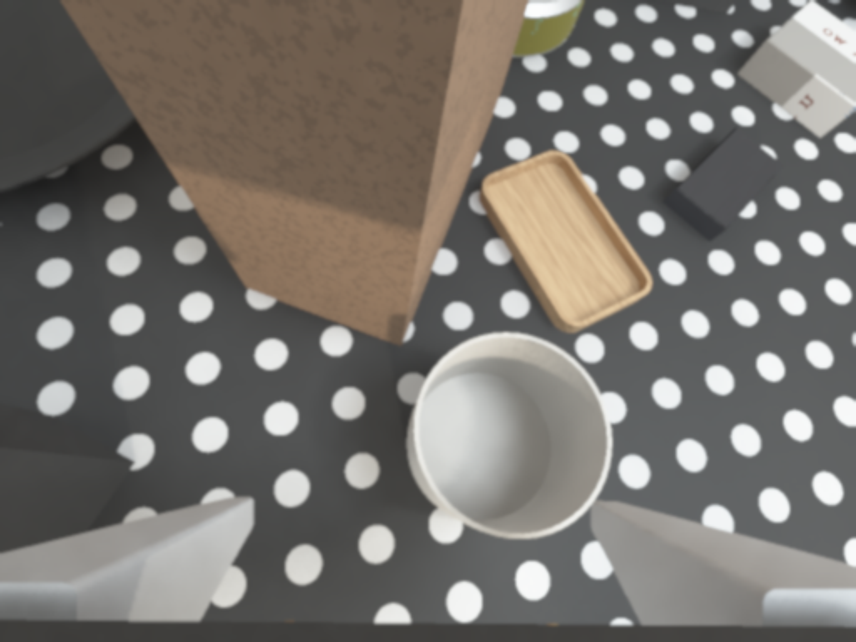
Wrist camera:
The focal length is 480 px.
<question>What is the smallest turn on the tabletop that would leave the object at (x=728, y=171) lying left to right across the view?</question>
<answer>About 45°</answer>
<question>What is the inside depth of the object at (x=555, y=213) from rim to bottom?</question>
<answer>About 0.3 in</answer>
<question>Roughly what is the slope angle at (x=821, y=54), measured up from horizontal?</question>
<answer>About 0°</answer>
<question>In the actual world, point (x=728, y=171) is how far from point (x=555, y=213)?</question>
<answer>About 3.9 in</answer>
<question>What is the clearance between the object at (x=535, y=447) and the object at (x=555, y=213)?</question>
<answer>About 1.4 in</answer>
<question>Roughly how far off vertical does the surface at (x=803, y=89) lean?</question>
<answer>About 0°</answer>
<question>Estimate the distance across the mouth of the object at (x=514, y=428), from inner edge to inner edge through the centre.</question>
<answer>About 2.6 in</answer>
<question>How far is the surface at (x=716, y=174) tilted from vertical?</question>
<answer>About 90°</answer>
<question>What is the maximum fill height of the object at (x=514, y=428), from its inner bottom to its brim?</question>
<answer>About 2.2 in</answer>
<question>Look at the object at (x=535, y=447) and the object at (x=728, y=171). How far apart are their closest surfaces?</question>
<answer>About 5.4 in</answer>
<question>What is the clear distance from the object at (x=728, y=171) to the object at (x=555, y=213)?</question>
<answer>About 1.6 in</answer>
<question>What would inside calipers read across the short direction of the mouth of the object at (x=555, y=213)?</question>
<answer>About 2.0 in</answer>
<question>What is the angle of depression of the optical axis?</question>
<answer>About 70°</answer>
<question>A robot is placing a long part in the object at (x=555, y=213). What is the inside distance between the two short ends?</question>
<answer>About 3.5 in</answer>
